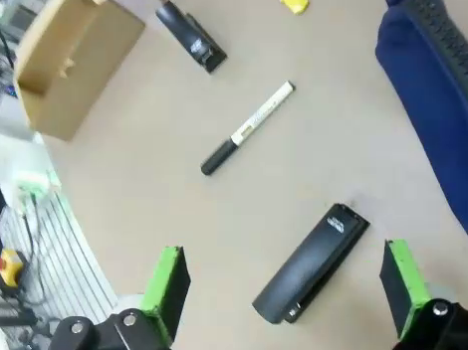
Q: I'm curious how long the stapler is. A rough figure will do.
A: 5 inches
Q: Quick one: depth of the stapler? A rough figure will do.
A: 11 inches
